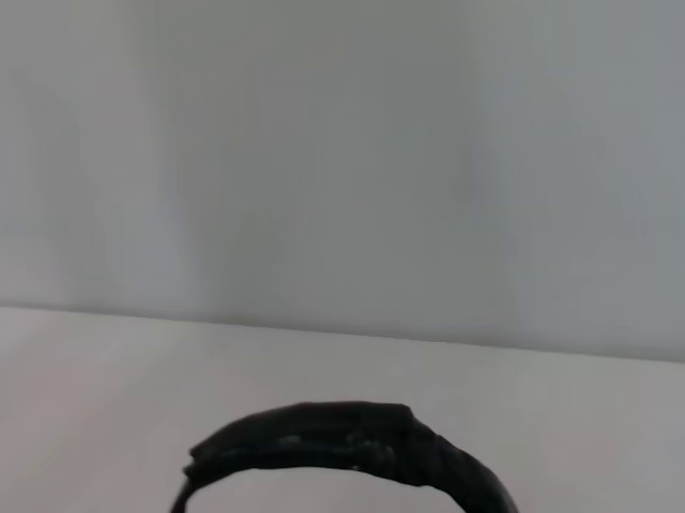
**depth from camera for the spot at (497, 258)
Report lengths in millimetres. Digits only.**
454

**Report the depth value at the spot at (324, 164). Report lengths in millimetres. Digits only.**
476

**does the camera sit more than 630 mm from the spot at (153, 57)
Reply YES or NO.**
NO

**Roughly how far is the spot at (70, 279) from the spot at (109, 41) in the actual scene? Report lengths in millimetres. Digits only.**
265

**Give me the depth of the spot at (70, 279). Report lengths in millimetres. Digits only.**
663

**Need depth of the spot at (515, 79) from the camera. Report lengths in millimetres. Digits only.**
395

